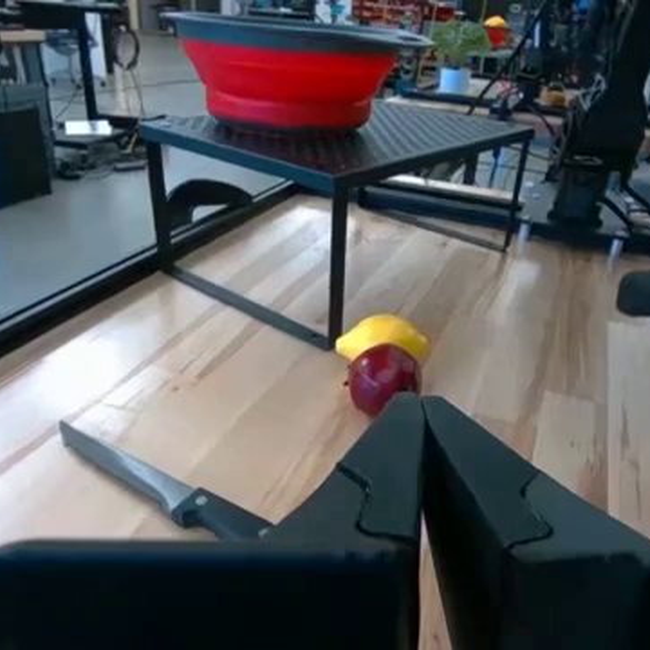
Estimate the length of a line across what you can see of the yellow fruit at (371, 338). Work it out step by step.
Real size ≈ 6.2 cm
Edge pixels: (340, 338), (425, 338)
Size in pixels = 425 − 340 = 85 px
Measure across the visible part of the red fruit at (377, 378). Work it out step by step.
Real size ≈ 4.7 cm
Edge pixels: (351, 394), (413, 358)
Size in pixels = √((413 − 351)² + (394 − 358)²) = 72 px
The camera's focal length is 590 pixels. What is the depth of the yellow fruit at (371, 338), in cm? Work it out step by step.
Distance from the camera = focal length × real size ÷ size in pixels = 590 × 6.2 ÷ 85 = 43.0 cm
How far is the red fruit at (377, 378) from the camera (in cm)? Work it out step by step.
Distance from the camera = focal length × real size ÷ size in pixels = 590 × 4.7 ÷ 72 = 38.5 cm
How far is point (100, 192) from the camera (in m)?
3.521
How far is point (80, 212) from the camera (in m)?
3.208
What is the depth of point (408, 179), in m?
0.860
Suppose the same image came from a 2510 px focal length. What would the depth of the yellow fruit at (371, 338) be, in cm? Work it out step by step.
Distance from the camera = focal length × real size ÷ size in pixels = 2510 × 6.2 ÷ 85 = 183.1 cm
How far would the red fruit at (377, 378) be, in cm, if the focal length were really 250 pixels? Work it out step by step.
Distance from the camera = focal length × real size ÷ size in pixels = 250 × 4.7 ÷ 72 = 16.3 cm
